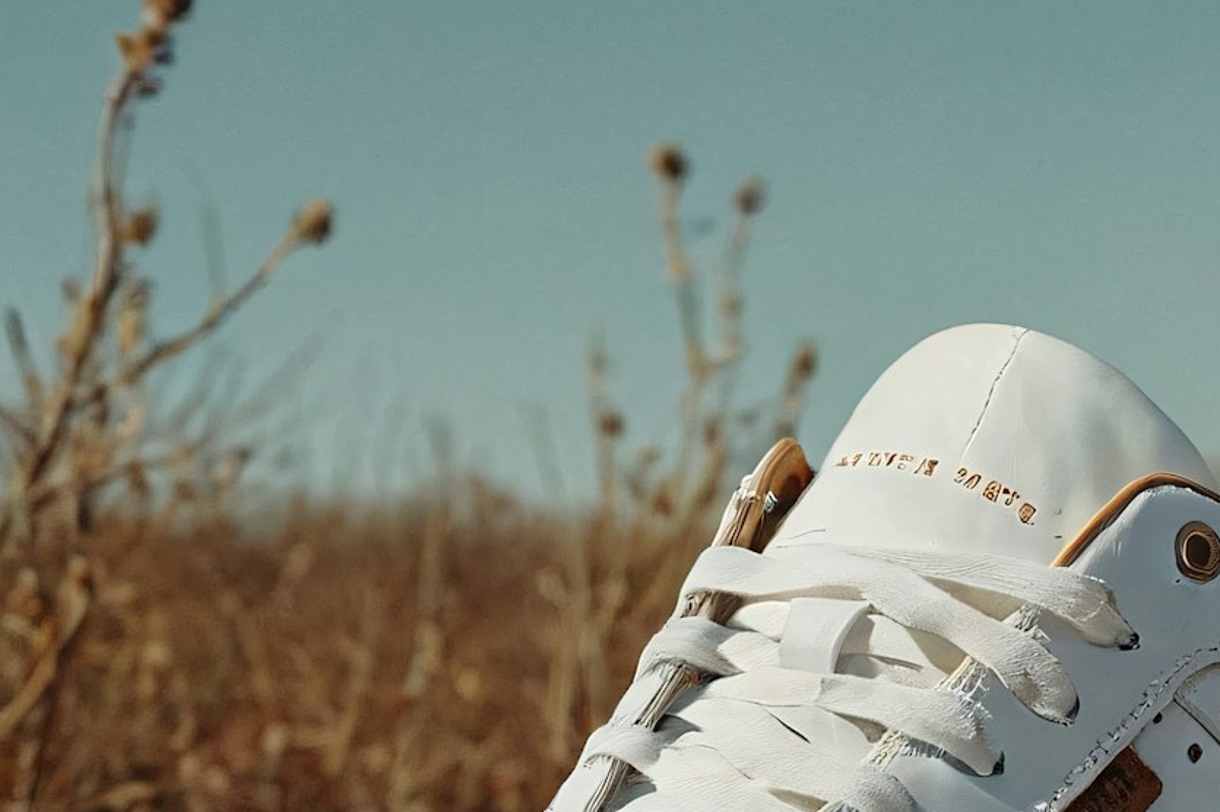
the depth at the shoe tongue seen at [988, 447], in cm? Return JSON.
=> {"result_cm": 52.0}
